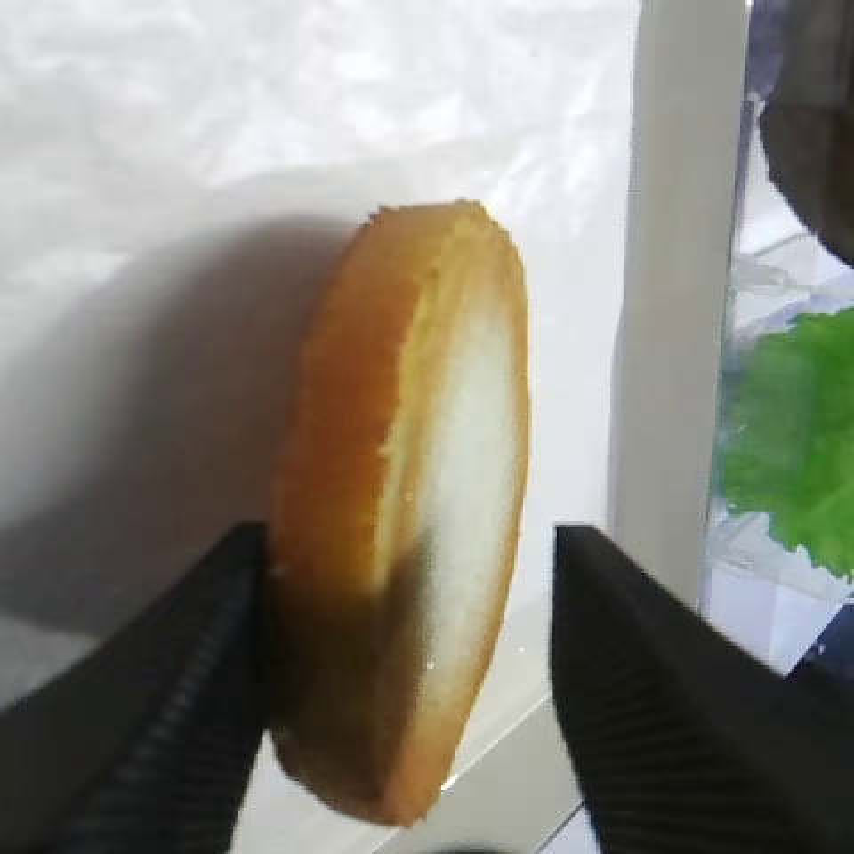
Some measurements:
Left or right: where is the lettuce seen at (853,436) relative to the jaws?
Right.
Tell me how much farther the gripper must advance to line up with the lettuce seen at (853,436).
157 millimetres.
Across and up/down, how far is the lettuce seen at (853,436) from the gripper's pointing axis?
Right by 144 millimetres / down by 50 millimetres.
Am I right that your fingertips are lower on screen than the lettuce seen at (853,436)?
Yes.
